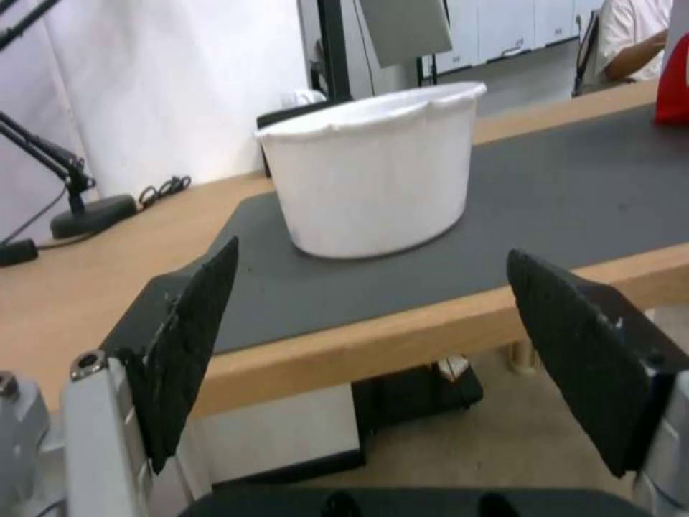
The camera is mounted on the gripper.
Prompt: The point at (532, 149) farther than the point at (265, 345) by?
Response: 0.272 m

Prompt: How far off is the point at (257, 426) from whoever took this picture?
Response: 1.087 m

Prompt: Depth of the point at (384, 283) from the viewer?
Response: 0.287 m

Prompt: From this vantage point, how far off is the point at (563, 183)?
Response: 0.387 m

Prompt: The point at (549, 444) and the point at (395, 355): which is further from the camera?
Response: the point at (549, 444)

